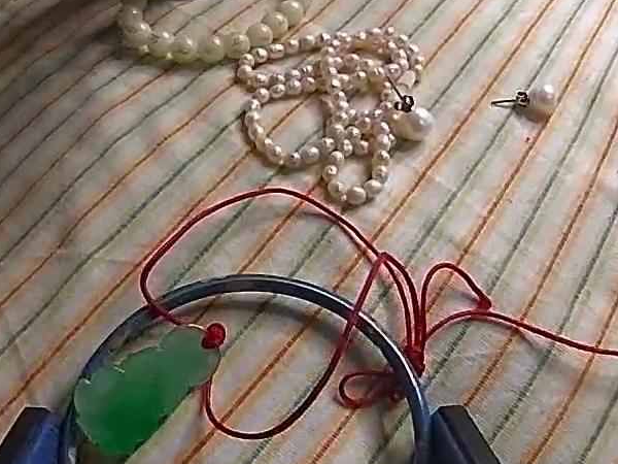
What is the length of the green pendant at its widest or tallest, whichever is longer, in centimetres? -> 3.0 cm.
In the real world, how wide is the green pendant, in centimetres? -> 1.5 cm.
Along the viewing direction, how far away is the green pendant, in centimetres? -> 12.1 cm.
